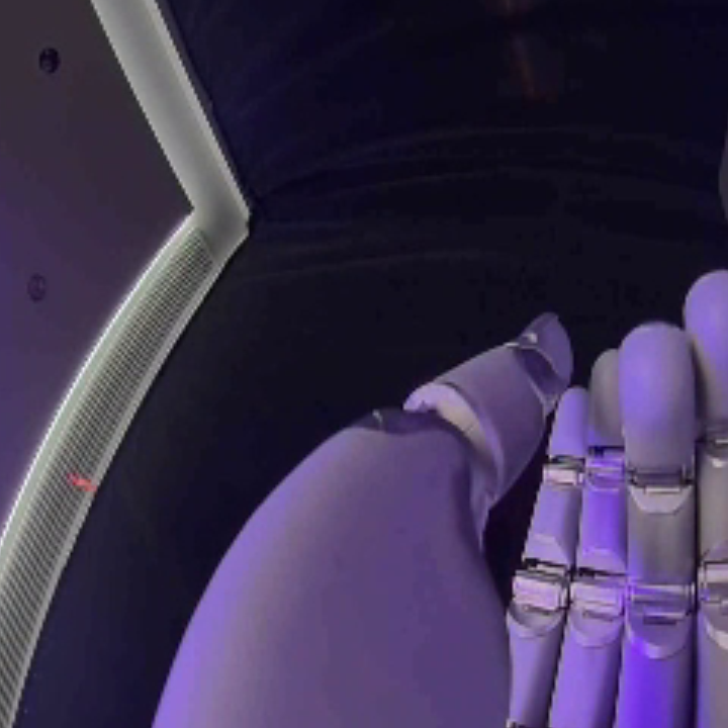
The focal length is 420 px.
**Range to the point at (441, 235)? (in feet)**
about 3.4 feet

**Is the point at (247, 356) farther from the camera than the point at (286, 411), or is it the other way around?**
the point at (247, 356)

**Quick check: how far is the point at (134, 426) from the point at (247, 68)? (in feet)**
about 3.5 feet

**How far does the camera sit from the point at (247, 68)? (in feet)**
about 4.5 feet

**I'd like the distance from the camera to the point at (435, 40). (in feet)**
about 3.1 feet

